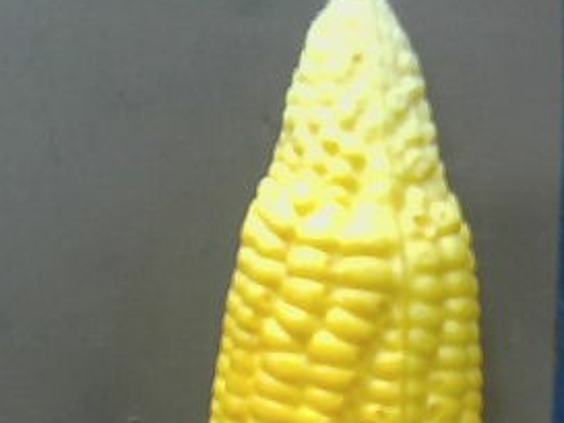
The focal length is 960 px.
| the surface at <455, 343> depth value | 0.145 meters |
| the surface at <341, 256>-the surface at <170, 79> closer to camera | The surface at <341, 256> |
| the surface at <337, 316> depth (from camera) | 0.139 meters |
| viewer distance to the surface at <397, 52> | 0.149 meters |
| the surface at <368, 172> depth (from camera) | 0.143 meters |
